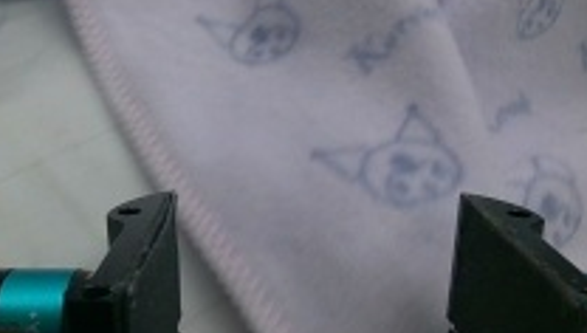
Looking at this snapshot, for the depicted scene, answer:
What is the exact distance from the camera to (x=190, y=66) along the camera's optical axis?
0.474 ft

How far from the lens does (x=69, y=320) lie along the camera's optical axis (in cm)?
6.9

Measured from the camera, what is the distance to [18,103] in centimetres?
13.7

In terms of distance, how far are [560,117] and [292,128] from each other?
88 mm

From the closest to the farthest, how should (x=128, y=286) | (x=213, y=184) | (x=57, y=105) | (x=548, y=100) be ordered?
1. (x=128, y=286)
2. (x=213, y=184)
3. (x=57, y=105)
4. (x=548, y=100)

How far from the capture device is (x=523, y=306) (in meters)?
0.080

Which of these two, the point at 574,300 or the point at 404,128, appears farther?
the point at 404,128

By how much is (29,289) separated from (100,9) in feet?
0.329

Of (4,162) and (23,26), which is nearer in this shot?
(4,162)

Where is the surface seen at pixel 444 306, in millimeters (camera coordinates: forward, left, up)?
(111, -27, -25)

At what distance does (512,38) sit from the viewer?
186 millimetres

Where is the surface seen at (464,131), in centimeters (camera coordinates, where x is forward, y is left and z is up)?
(14.3, -3.9, 0.8)

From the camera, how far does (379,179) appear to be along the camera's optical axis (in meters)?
0.127

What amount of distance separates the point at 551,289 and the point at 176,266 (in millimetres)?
51

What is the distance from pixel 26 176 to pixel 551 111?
140mm

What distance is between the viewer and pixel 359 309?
0.335ft

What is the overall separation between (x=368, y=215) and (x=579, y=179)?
7.1cm

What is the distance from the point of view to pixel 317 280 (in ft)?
0.340

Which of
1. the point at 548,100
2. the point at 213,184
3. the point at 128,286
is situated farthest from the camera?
the point at 548,100

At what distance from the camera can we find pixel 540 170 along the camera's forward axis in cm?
15.8

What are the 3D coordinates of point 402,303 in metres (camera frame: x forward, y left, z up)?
(0.107, -0.019, -0.024)

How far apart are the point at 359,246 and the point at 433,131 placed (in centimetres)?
4.1

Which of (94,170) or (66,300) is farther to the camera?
(94,170)
